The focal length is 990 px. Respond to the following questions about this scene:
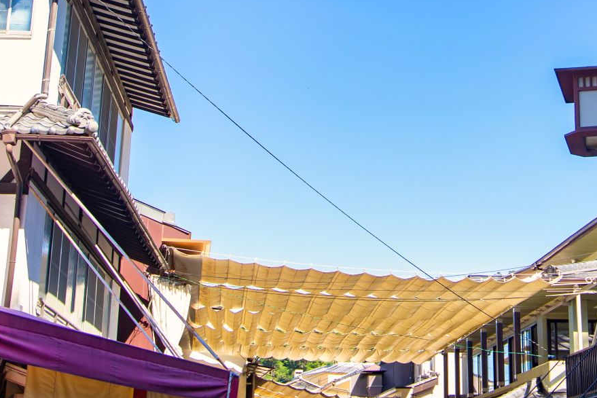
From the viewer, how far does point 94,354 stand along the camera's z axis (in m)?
9.59

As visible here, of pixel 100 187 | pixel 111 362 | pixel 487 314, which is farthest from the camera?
pixel 487 314

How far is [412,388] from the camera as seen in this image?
123ft

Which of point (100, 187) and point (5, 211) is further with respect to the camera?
point (100, 187)

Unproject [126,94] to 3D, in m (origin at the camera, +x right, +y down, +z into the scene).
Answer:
(-3.69, -2.26, 21.12)

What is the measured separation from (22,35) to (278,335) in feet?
49.4

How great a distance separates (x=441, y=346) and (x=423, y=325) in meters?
3.97

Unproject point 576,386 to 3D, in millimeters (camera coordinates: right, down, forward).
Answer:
(5774, 3877, 20697)

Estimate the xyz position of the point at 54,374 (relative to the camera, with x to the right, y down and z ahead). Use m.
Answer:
(-2.49, 1.79, 10.21)

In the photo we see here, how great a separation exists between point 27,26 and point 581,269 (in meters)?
12.5

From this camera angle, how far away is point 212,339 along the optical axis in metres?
28.3

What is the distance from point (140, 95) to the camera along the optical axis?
21.4 meters

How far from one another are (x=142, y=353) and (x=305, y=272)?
9.63 meters

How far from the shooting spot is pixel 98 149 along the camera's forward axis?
12.5m

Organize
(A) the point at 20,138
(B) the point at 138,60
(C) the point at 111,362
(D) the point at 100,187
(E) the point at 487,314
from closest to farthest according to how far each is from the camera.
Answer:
(C) the point at 111,362 → (A) the point at 20,138 → (D) the point at 100,187 → (B) the point at 138,60 → (E) the point at 487,314

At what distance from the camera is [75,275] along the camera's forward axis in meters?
16.2

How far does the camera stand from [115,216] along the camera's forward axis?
17005 mm

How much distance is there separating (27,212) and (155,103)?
382 inches

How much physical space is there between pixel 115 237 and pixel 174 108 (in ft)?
15.9

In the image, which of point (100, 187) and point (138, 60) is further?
point (138, 60)

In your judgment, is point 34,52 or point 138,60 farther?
point 138,60

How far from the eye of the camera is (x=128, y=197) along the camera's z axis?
1543 cm

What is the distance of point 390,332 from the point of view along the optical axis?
2578 centimetres
